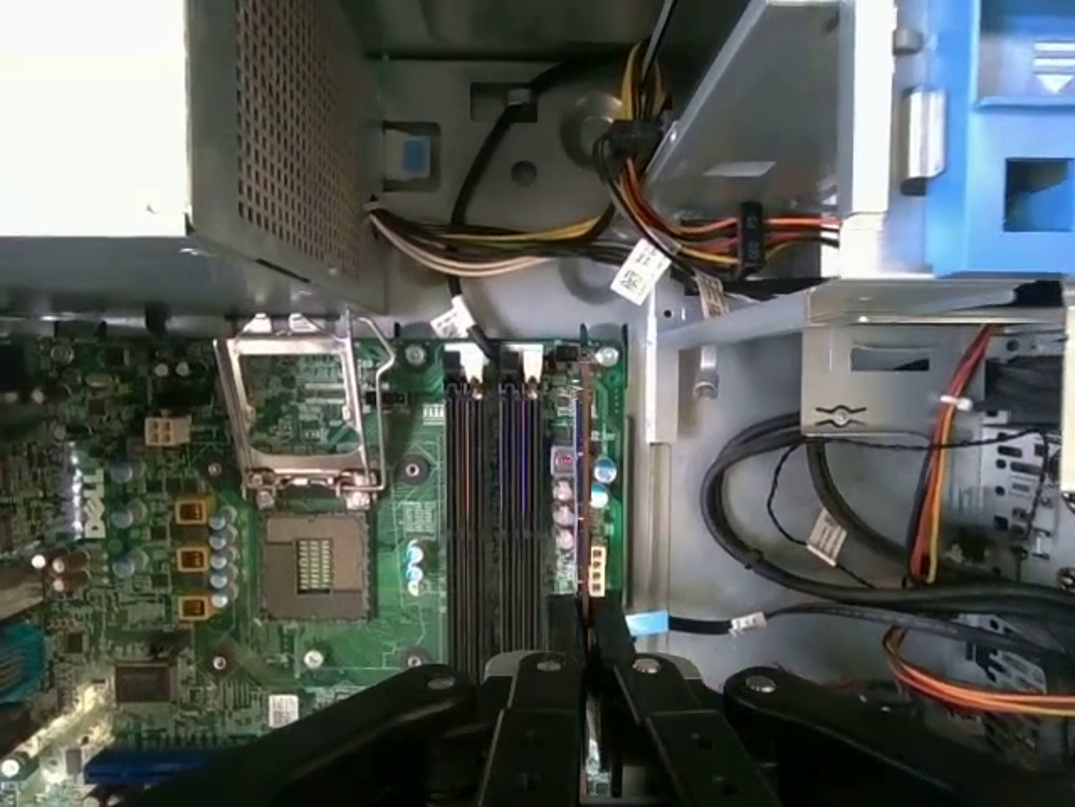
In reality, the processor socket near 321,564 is 4.0 cm wide.
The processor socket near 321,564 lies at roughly 25.3 cm from the camera.
